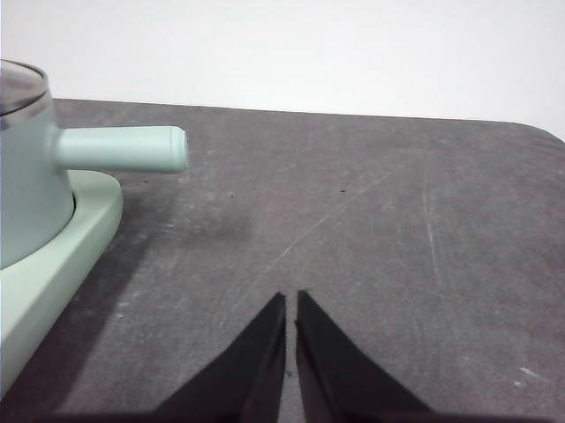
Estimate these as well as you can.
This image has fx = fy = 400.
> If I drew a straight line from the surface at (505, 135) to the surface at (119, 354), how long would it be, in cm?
65.1 cm.
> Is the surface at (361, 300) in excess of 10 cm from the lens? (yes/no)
Yes.
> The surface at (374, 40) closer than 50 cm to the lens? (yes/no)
No.
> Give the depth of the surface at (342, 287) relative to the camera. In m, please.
0.321 m.
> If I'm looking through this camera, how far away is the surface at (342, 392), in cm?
7.1 cm.
